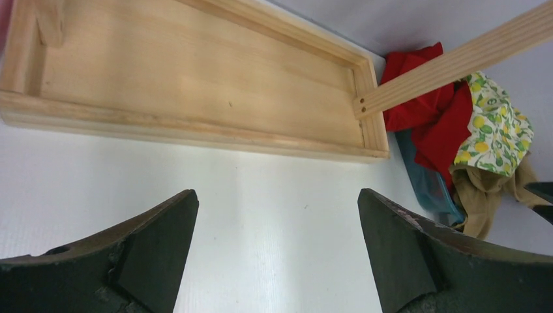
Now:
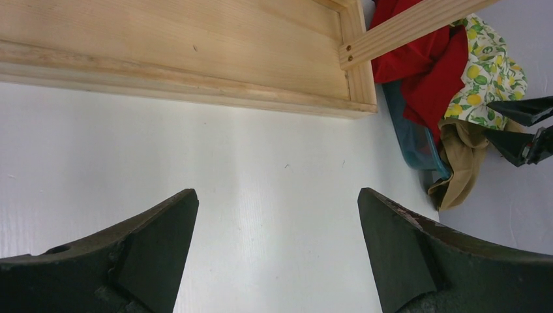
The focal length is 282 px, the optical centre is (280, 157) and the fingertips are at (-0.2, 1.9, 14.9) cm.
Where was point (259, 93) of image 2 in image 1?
[283, 142]
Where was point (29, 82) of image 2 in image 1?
[104, 134]
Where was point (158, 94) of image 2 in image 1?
[201, 144]
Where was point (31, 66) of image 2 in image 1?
[112, 124]
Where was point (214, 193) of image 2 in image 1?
[241, 229]
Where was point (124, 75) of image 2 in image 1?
[177, 129]
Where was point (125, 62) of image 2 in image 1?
[178, 119]
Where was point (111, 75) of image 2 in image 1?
[168, 129]
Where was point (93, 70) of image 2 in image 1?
[156, 125]
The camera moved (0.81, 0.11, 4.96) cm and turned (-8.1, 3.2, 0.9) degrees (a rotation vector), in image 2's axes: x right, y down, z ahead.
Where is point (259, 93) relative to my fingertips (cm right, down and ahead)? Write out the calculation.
Same point in image 1: (283, 142)
Lens distortion: small
Without the rotation = (283, 142) rotated by (8.1, -3.2, -0.9) degrees = (267, 101)
Parallax in x = 267 − 259 = 8 px, too small to triangulate
Depth by eye ≈ 35.1 cm
Right of the camera = (x − centre x) × depth ÷ focal length = (259 − 280) × 35.1 ÷ 282 = -2.6 cm
Down from the camera = (y − centre y) × depth ÷ focal length = (93 − 157) × 35.1 ÷ 282 = -8.0 cm
Offset = (right, down, depth) − fingertips = (-2.6, -8.0, 35.1) − (-0.2, 1.9, 14.9) = (-2.4, -9.9, 20.2) cm
Between the fingers? no
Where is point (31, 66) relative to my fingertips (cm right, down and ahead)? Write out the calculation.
Same point in image 1: (112, 124)
Lens distortion: small
Without the rotation = (112, 124) rotated by (8.1, -3.2, -0.9) degrees = (84, 84)
Parallax in x = 84 − 31 = 53 px
Pixels from centre = 84 − 280 = -196 px
Depth = (focal length × move right − pixels from centre × move ahead) ÷ parallax = (282 × 0.81 − (-196) × 4.96) ÷ 53 = (228.42 − (-972.16)) ÷ 53 = 1200.58 ÷ 53 = 22.7 cm
Right of the camera ≈ -20.3 cm
Down from the camera ≈ -7.4 cm
Offset = (right, down, depth) − fingertips = (-20.3, -7.4, 22.7) − (-0.2, 1.9, 14.9) = (-20.1, -9.3, 7.8) cm
Between the fingers? no
